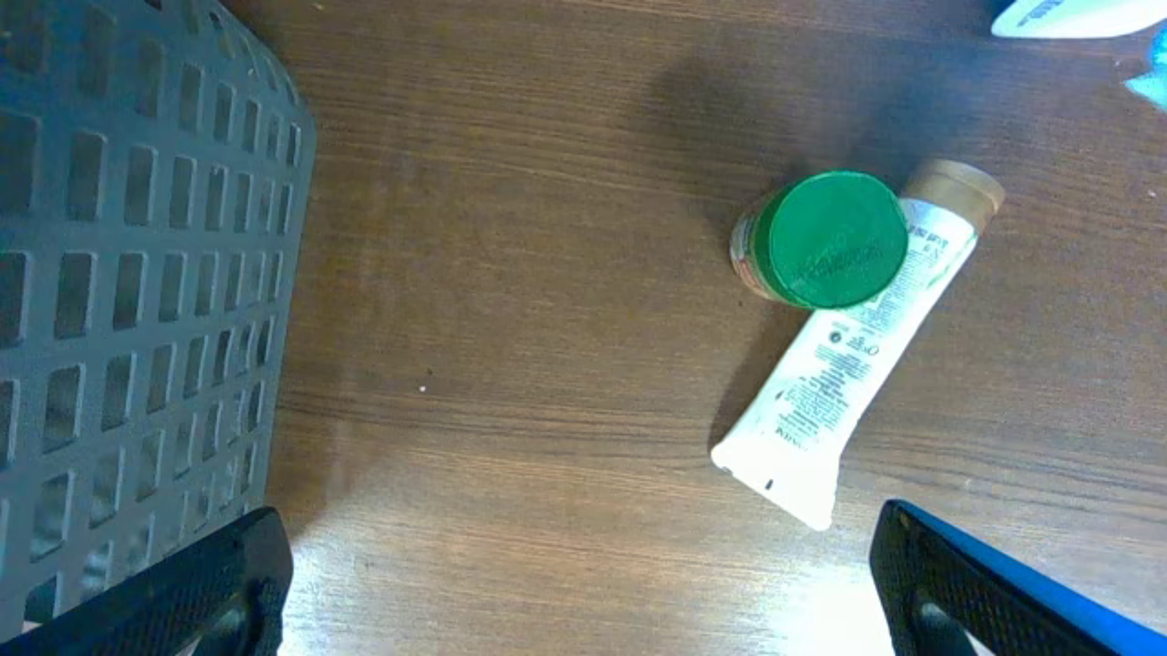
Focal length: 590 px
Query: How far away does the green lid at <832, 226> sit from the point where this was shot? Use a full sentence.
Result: The z-distance from the camera to the green lid at <832, 226> is 27.6 cm.
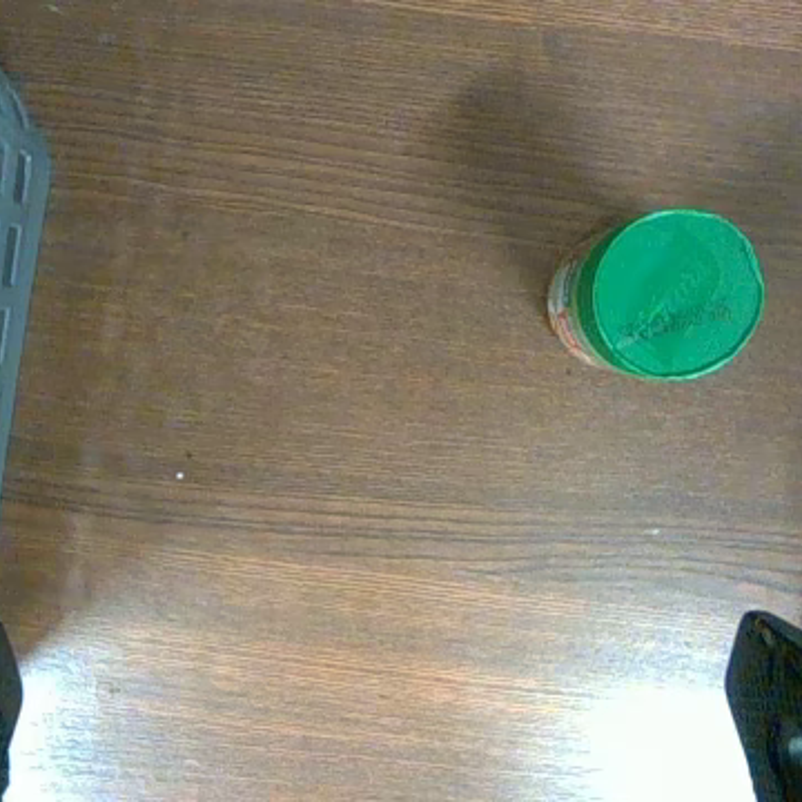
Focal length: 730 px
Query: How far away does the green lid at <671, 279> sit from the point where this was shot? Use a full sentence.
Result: The z-distance from the camera to the green lid at <671, 279> is 27.7 cm.
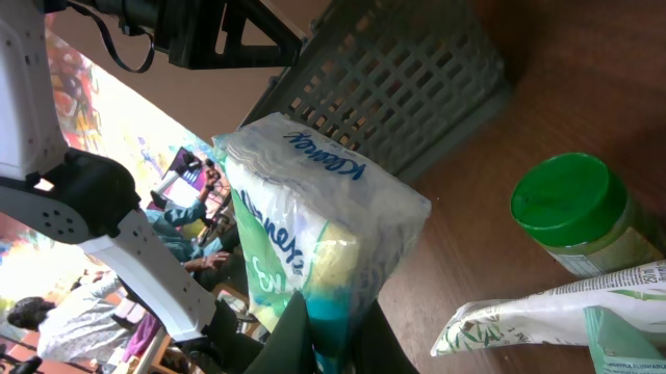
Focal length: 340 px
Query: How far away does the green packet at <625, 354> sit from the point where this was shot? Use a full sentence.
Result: The z-distance from the camera to the green packet at <625, 354> is 17.7 cm.
